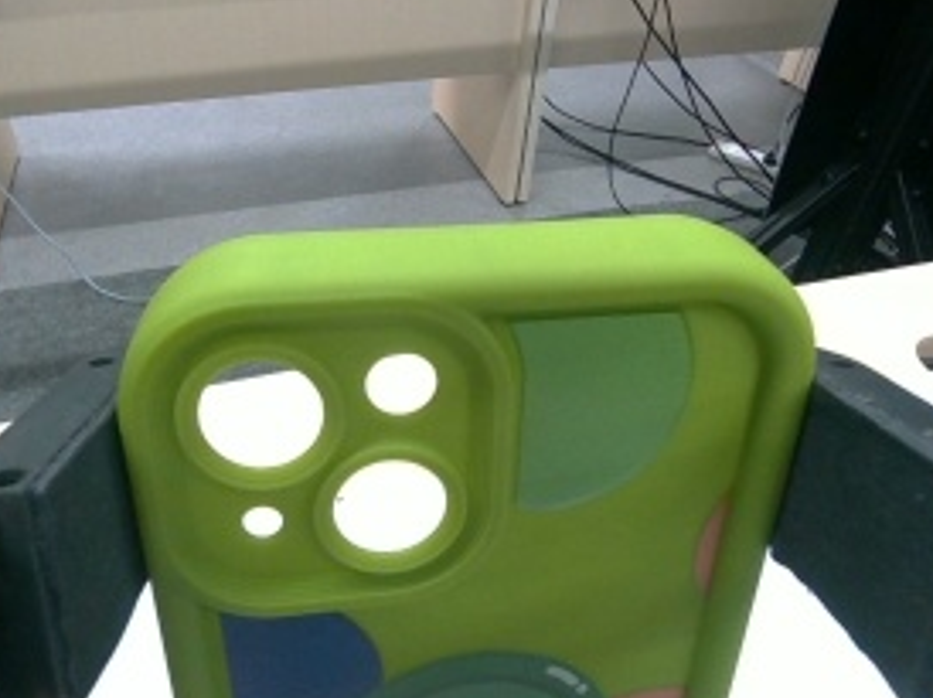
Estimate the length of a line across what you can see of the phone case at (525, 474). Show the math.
True size ~ 7.1 cm
Opposite edges: (131, 474), (784, 474)
Apparent size = 784 - 131 = 653 px
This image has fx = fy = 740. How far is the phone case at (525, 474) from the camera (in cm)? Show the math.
Depth = focal length * true size / apparent size = 740 * 7.1 / 653 = 8.0 cm
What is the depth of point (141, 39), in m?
1.377
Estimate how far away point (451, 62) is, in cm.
156.2
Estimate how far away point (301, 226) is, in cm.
172.8
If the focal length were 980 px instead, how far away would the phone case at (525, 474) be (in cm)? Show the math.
Depth = focal length * true size / apparent size = 980 * 7.1 / 653 = 10.7 cm
